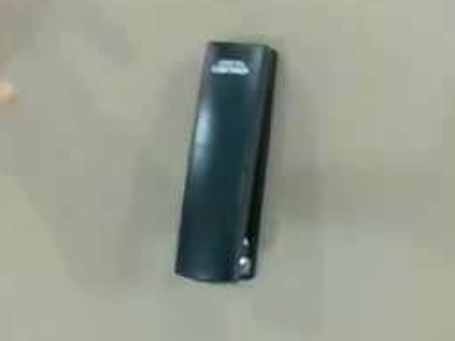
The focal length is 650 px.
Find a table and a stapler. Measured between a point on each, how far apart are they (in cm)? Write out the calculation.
Table: at (452, 250), depth ~ 31.1 cm
Stapler: at (226, 162), depth ~ 28.5 cm
Difference in the image plane ~ 12.3 cm
Depth difference = 31.1 - 28.5 = 2.6 cm
Distance = sqrt(difference in the image plane**2 + depth difference**2) = sqrt(12.3**2 + 2.6**2) = 12.6 cm
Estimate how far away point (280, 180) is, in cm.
32.8
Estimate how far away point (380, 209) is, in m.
0.317
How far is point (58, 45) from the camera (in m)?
0.347
